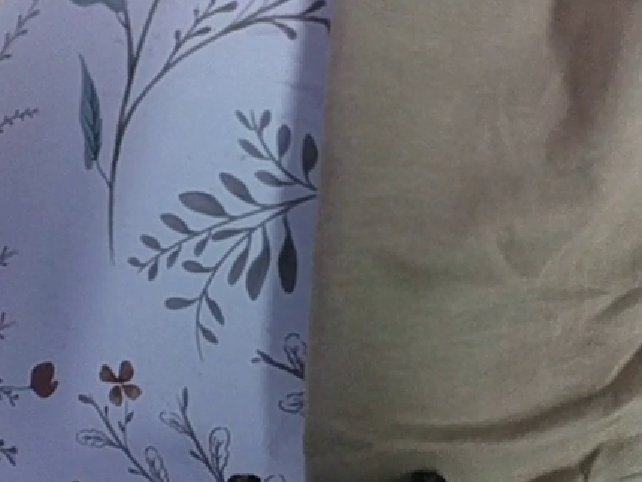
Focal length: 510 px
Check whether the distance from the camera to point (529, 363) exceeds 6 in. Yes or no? no
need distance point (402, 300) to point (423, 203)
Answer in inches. 0.8 in
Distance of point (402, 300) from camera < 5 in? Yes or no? yes
